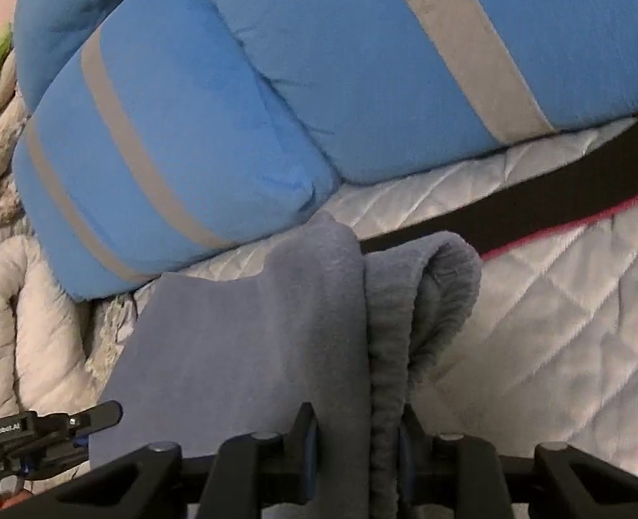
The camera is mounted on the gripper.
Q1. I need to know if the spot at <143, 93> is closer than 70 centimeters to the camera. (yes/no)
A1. Yes.

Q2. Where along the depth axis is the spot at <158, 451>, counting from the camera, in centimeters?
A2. The spot at <158, 451> is at a depth of 8.5 centimeters.

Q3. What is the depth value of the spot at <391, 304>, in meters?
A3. The distance from the camera to the spot at <391, 304> is 0.128 meters.

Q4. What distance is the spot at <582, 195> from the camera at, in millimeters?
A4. From the viewpoint of this photo, the spot at <582, 195> is 246 millimeters away.

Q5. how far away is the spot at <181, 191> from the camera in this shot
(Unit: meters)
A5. Relative to the camera, the spot at <181, 191> sits at a depth of 0.520 meters.

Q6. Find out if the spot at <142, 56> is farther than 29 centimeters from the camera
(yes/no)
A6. Yes.

